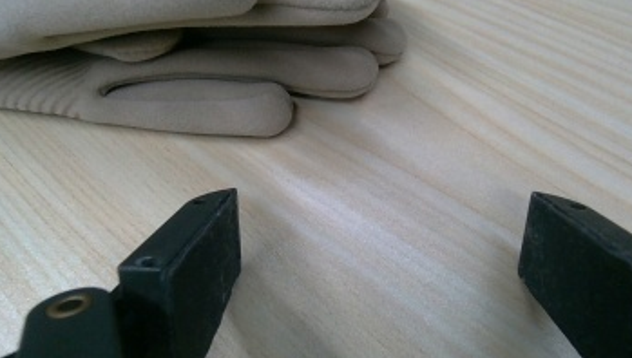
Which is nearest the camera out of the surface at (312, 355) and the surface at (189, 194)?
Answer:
The surface at (312, 355) sits closer.
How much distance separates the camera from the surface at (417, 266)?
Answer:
The depth is 4.1 inches.
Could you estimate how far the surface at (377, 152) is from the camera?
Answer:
I'd say 4.9 inches.
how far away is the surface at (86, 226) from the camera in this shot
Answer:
That's 4.6 inches.
